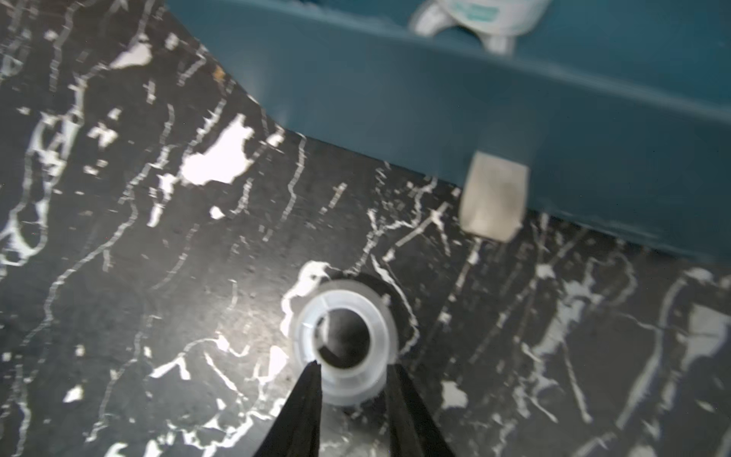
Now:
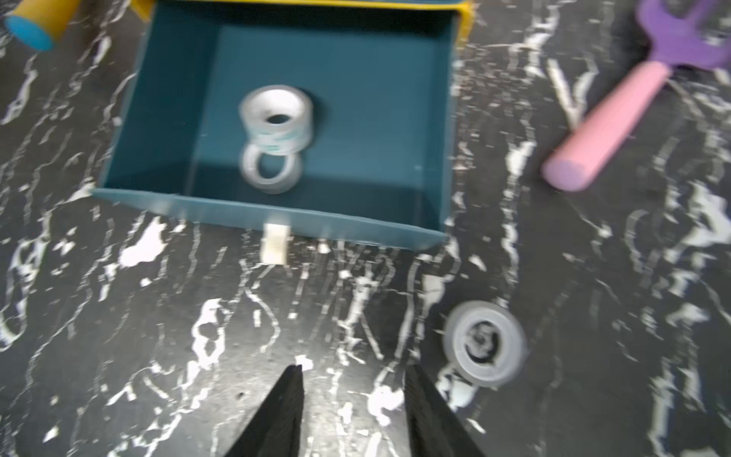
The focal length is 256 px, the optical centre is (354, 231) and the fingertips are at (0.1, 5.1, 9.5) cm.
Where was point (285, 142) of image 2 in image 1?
[511, 5]
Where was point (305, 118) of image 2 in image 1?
out of view
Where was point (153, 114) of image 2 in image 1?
out of view
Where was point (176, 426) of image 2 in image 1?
[244, 433]
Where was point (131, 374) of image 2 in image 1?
[187, 342]
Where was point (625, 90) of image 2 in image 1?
out of view
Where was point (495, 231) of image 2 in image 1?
out of view
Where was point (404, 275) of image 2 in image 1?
[657, 297]
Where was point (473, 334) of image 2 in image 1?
out of view
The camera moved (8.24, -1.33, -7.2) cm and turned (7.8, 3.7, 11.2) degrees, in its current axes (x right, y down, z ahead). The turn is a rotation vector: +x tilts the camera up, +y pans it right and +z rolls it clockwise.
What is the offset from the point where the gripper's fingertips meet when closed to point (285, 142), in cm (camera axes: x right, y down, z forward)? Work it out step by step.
Same point in image 1: (511, 5)
Lens distortion: small
Without the rotation = (511, 5) rotated by (-7.8, -3.7, -11.2) degrees = (438, 46)
Disparity in x = 438 − 285 = 153 px
Pixels from centre = 438 − 354 = 84 px
Depth = (focal length × move right − pixels from centre × move ahead) ÷ disparity = (256 × 8.24 − 84 × (-7.2)) ÷ 153 = (2109.44 − (-604.8)) ÷ 153 = 2714.24 ÷ 153 = 17.7 cm
Right of the camera ≈ -4.8 cm
Down from the camera ≈ -5.8 cm
From the fingertips = (right, down, depth) − fingertips = (-4.8, -5.8, 17.7) − (0.1, 5.1, 9.5) = (-4.9, -10.9, 8.2) cm
Would closing now pinch that exact spot? no
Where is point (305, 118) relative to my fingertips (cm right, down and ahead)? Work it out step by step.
Same point in image 1: out of view, so can't triangulate
Estimated depth ≈ 17.6 cm
Right of the camera ≈ -3.3 cm
Down from the camera ≈ -7.3 cm
From the fingertips = (right, down, depth) − fingertips = (-3.3, -7.3, 17.6) − (0.1, 5.1, 9.5) = (-3.4, -12.4, 8.1) cm
Would closing now pinch that exact spot? no
